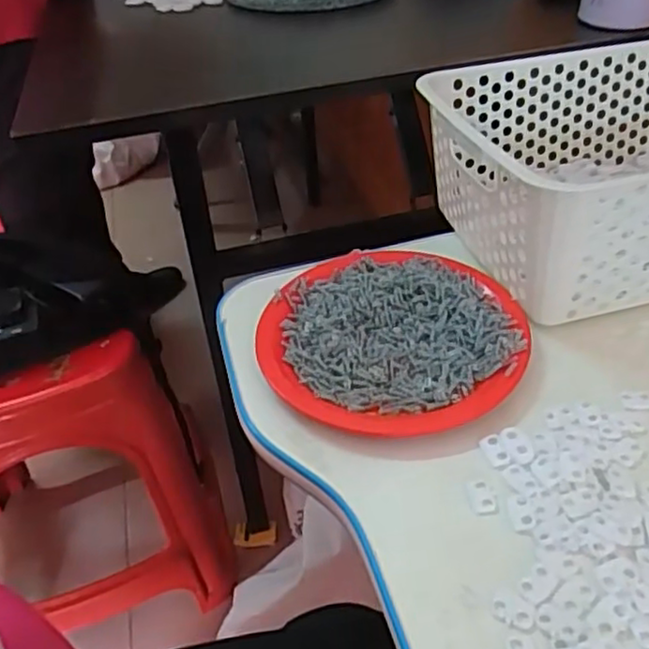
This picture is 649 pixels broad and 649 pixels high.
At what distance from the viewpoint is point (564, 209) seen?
35.0 centimetres

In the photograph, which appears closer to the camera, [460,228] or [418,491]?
[418,491]

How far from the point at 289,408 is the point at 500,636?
15.6 cm

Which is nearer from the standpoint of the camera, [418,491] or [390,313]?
[418,491]

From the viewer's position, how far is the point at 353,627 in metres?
0.461

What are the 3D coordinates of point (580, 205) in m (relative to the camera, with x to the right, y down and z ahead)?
(0.139, -0.065, 0.347)

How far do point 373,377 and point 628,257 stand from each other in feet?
0.553

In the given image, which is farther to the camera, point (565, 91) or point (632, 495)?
point (565, 91)

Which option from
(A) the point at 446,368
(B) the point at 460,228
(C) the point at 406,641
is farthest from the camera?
(B) the point at 460,228

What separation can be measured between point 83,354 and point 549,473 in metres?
0.567

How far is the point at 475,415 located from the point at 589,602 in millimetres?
105

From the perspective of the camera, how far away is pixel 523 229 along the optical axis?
38.7 centimetres

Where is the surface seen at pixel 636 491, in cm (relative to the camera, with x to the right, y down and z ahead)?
(15.3, 8.1, 32.7)

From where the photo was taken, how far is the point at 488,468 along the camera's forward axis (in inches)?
13.66

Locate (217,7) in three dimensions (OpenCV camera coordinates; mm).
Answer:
(-124, -366, 723)

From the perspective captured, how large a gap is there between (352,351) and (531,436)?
11.5 centimetres

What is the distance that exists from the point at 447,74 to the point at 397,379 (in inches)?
9.82

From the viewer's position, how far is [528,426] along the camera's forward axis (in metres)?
0.362

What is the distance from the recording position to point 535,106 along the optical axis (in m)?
0.516

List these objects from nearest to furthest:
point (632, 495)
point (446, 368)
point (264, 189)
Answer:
point (632, 495)
point (446, 368)
point (264, 189)

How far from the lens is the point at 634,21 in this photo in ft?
1.846

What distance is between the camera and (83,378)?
74.4cm

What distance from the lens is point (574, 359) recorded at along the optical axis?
397 mm
